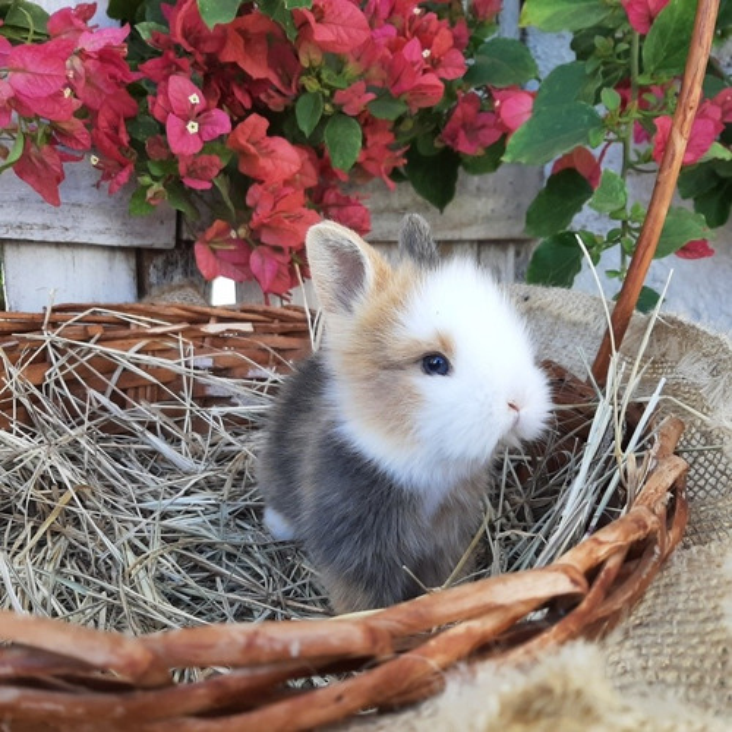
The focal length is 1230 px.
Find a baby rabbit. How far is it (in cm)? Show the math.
Pixel: (396, 415)
Edge pixels: (349, 611), (425, 221)
Apparent size = sqrt((425 - 349)**2 + (611 - 221)**2) = 397 px
Actual size ~ 16.6 cm
Depth = focal length * actual size / apparent size = 1230 * 16.6 / 397 = 51.4 cm
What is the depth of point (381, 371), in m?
0.500
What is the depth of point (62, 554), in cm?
57.3
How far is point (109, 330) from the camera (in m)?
0.656
